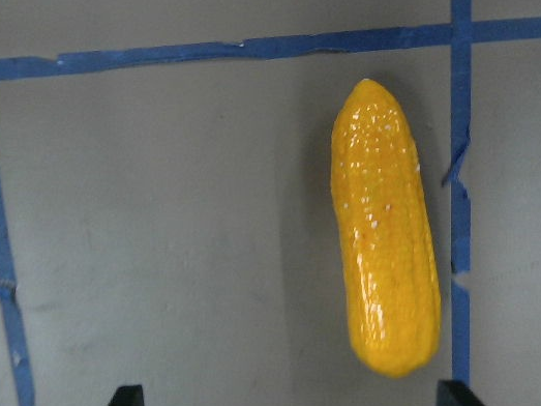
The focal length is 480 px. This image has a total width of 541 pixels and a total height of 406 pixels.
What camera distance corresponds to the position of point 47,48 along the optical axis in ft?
0.731

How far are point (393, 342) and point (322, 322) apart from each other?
0.047m

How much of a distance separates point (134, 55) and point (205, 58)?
3.3cm

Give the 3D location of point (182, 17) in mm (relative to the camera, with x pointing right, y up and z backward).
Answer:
(-41, 86, -224)

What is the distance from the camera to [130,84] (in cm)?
22.8

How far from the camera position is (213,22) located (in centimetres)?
22.5

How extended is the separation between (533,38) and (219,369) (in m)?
0.227

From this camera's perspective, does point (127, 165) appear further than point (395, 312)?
Yes

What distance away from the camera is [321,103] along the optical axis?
23.4 centimetres

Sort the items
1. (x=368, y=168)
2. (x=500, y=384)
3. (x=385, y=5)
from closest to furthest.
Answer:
1. (x=368, y=168)
2. (x=385, y=5)
3. (x=500, y=384)

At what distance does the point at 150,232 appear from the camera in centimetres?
23.9

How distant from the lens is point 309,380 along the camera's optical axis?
256mm

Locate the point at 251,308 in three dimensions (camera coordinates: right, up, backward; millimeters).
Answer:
(-10, -55, -248)

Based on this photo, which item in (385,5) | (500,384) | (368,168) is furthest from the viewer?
(500,384)

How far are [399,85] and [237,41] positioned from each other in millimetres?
81

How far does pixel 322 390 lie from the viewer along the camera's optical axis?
0.257 metres

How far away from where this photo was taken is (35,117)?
0.228 m

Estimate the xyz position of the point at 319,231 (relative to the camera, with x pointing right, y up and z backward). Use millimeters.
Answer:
(25, -15, -244)

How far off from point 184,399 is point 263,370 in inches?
1.79

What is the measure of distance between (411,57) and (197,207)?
127 millimetres

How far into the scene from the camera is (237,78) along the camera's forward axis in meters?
0.230

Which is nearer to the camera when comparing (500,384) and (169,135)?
(169,135)
